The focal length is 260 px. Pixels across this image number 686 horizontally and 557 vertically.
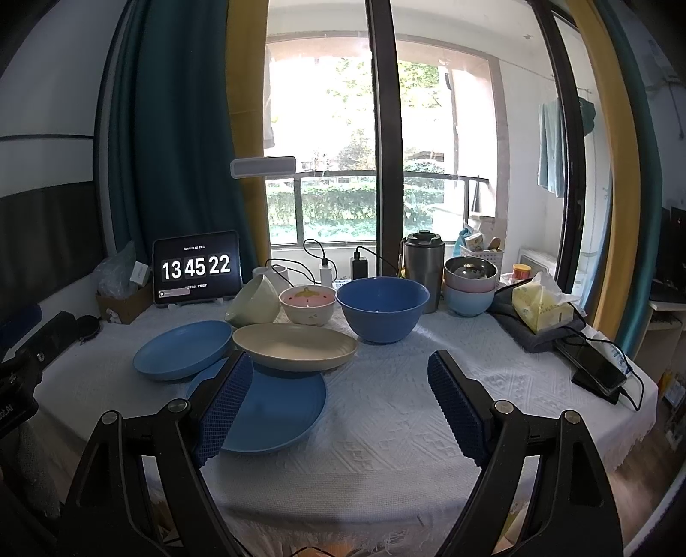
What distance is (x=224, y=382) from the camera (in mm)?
87

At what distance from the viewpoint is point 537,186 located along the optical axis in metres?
1.887

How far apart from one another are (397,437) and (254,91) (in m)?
0.740

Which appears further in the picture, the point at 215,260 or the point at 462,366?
the point at 215,260

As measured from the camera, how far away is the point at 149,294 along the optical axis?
0.563 meters

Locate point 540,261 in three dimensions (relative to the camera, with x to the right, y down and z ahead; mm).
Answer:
(1746, -158, 1800)

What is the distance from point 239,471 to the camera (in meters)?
0.210

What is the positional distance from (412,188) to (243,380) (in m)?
2.283

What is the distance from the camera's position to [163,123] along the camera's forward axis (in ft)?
1.640

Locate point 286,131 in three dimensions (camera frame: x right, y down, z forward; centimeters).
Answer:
(-36.0, -101.0, 156.8)

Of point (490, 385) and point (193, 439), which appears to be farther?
point (490, 385)

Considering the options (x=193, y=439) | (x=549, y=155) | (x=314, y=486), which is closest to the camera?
(x=193, y=439)

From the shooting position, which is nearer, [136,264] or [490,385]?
[490,385]

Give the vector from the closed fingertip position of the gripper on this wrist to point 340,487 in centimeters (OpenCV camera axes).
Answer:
(0.0, 16.8, 7.1)

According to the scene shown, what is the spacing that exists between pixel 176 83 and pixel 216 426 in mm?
812

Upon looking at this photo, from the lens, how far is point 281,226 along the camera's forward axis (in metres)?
2.184

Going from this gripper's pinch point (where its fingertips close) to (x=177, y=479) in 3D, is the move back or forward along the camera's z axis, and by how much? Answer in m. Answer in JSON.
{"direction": "back", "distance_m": 0.088}

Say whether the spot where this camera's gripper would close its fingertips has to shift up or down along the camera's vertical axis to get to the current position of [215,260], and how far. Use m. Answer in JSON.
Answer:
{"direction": "up", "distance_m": 0.087}

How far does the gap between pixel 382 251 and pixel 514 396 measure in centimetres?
57.0

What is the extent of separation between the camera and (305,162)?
1964 mm

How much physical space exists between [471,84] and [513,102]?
1.457 feet

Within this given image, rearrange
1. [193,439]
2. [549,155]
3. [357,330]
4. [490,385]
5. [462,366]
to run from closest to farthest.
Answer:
1. [193,439]
2. [490,385]
3. [462,366]
4. [357,330]
5. [549,155]

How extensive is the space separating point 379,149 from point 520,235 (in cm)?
212.0

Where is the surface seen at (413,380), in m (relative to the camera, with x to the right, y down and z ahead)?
(0.107, 0.146, 0.351)

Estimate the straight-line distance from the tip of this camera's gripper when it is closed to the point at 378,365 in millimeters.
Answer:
288

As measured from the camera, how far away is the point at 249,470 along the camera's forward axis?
0.701ft

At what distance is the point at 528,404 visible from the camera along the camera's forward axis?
261 millimetres
